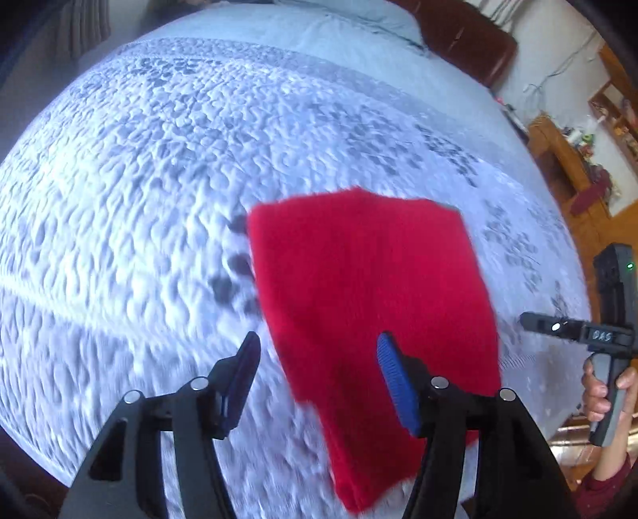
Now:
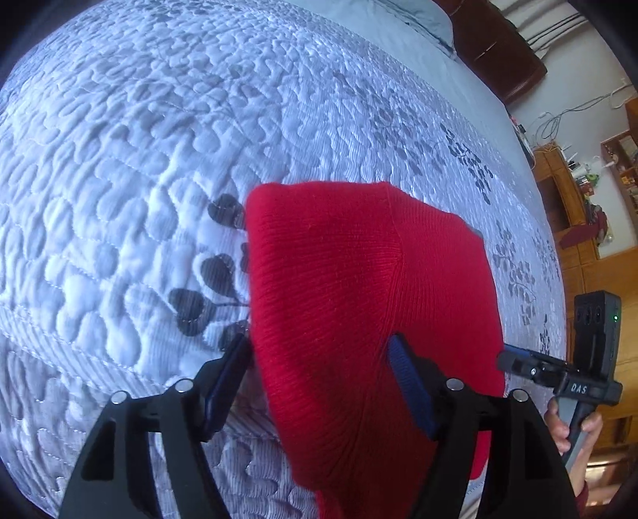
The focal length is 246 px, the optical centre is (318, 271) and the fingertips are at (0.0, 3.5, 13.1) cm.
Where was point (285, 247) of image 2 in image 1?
[279, 251]
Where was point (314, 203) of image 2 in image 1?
[297, 213]
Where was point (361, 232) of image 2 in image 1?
[338, 232]
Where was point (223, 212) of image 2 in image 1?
[238, 226]
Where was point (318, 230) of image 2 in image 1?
[303, 234]
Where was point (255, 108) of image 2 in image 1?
[249, 150]
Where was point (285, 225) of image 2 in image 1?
[276, 234]
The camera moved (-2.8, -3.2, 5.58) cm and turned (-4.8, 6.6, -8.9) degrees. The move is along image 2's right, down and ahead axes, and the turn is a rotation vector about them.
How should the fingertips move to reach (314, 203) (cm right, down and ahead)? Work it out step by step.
In image 1: (297, 213)
Lens distortion: small
With the camera's turn undone = (297, 213) rotated by (4.8, -6.6, 8.9) degrees = (279, 185)
Shift in x = 279 - 314 = -35 px
Pixels from centre = 279 - 318 = -39 px
Depth = (focal length × move right - pixels from centre × move ahead) / shift = (246 × (-2.8) - (-39) × 5.58) / (-35) = (-688.8 - (-217.62)) / (-35) = -471.18 / (-35) = 13.5 cm
Right of the camera ≈ -0.3 cm
Down from the camera ≈ -3.9 cm
Offset = (right, down, depth) - fingertips = (-0.3, -3.9, 13.5) - (0.0, 3.5, 13.1) = (-0.3, -7.4, 0.4) cm
Between the fingers? no
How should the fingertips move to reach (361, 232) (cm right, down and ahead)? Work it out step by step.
In image 1: (338, 232)
Lens distortion: small
With the camera's turn undone = (338, 232) rotated by (4.8, -6.6, 8.9) degrees = (317, 212)
Shift in x = 317 - 361 = -44 px
Pixels from centre = 317 - 318 = -1 px
Depth = (focal length × move right - pixels from centre × move ahead) / shift = (246 × (-2.8) - (-1) × 5.58) / (-44) = (-688.8 - (-5.58)) / (-44) = -683.22 / (-44) = 15.5 cm
Right of the camera = (x - centre x) × depth / focal length = (361 - 318) × 15.5 / 246 = 2.7 cm
Down from the camera = (y - centre y) × depth / focal length = (232 - 271) × 15.5 / 246 = -2.5 cm
Offset = (right, down, depth) - fingertips = (2.7, -2.5, 15.5) - (0.0, 3.5, 13.1) = (2.7, -6.0, 2.4) cm
Between the fingers? no
